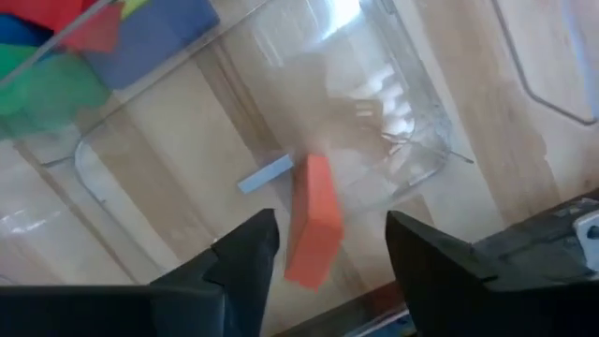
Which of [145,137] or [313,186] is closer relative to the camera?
[313,186]

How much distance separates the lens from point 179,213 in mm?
215

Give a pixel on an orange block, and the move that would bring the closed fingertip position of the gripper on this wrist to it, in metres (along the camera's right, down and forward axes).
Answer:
(312,220), offset (-0.008, 0.002, 0.012)

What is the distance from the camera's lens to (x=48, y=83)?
0.167m

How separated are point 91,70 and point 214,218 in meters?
0.117

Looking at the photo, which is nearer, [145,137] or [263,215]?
[263,215]

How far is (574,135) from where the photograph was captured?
20.0 centimetres

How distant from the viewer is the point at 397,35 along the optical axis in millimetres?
180

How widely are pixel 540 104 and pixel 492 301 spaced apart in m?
0.195

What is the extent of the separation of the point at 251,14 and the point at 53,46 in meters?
0.105

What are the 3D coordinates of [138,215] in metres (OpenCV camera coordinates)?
(-0.119, 0.033, 0.215)

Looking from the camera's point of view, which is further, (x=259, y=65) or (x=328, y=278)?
(x=328, y=278)

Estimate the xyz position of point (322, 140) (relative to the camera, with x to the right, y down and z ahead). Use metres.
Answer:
(0.011, -0.019, 0.199)

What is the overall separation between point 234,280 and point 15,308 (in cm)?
3.3

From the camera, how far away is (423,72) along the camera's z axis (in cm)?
18.7

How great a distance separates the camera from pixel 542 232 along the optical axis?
0.207 m

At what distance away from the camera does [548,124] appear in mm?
198

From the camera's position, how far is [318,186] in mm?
154
